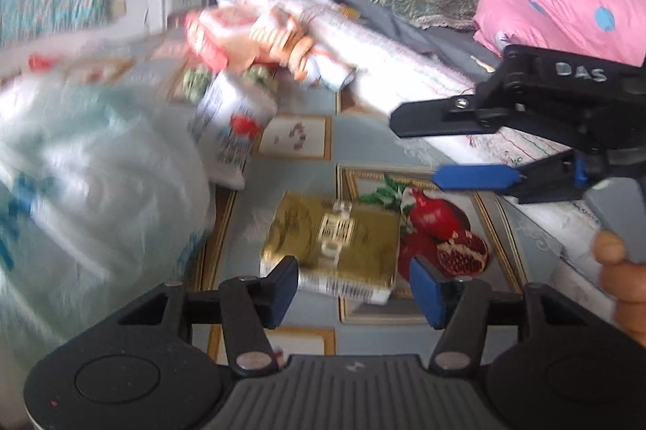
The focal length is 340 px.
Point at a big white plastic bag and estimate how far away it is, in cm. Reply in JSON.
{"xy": [99, 183], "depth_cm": 12.3}
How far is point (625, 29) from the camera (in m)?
0.484
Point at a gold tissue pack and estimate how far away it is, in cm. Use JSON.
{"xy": [344, 246], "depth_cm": 18.7}
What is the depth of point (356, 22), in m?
0.422
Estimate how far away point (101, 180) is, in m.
0.124
